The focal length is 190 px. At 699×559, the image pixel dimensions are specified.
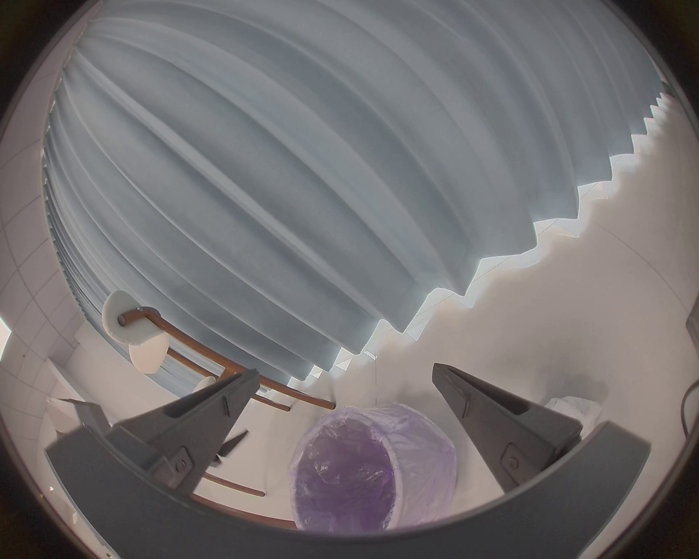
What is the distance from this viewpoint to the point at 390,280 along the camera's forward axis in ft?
1.712

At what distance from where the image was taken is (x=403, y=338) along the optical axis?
0.583m

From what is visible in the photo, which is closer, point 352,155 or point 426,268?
point 352,155

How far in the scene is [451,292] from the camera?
0.543 meters

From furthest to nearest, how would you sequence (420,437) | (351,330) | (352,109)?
(351,330)
(352,109)
(420,437)

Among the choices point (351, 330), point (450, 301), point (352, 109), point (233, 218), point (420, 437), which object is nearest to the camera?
point (420, 437)

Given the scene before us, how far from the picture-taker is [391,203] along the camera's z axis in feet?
1.169

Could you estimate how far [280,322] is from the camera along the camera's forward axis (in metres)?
0.636

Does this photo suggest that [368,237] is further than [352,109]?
Yes

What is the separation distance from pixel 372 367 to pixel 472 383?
592 mm

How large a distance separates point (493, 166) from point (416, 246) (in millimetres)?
243

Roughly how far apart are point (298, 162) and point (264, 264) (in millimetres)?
281

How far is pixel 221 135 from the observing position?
0.298 meters

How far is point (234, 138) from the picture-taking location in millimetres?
311

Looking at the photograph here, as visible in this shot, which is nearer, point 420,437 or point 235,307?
point 420,437

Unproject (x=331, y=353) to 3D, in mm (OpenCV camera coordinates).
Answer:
(-70, 293, 727)

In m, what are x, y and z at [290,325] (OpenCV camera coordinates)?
(-0.208, 0.161, 0.651)

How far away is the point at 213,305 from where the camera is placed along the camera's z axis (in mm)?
639

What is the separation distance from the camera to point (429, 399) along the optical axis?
39.2 centimetres

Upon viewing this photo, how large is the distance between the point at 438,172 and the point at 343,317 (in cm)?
48.9

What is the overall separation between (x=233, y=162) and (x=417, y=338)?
0.661m

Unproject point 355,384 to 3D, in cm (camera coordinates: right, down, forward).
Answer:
(2.5, 35.9, 60.2)

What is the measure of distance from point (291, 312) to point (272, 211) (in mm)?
297
